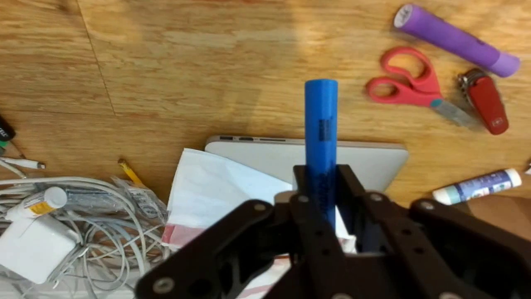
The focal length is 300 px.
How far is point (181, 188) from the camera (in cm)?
33.5
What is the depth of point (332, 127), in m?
0.16
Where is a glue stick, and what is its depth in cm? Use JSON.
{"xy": [479, 187], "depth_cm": 37.7}
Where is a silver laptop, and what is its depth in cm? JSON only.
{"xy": [369, 159], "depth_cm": 32.6}
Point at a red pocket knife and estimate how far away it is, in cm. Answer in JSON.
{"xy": [489, 103], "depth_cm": 27.3}
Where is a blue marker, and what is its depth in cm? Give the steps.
Pixel: (321, 116)
Endpoints: (305, 154), (336, 154)
Size in the image = 336 - 305 = 31 px
Actual size ≈ 1.6 cm
Distance = focal length × actual size / size in the image = 300 × 1.6 / 31 = 15.5 cm
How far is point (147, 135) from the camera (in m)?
0.30
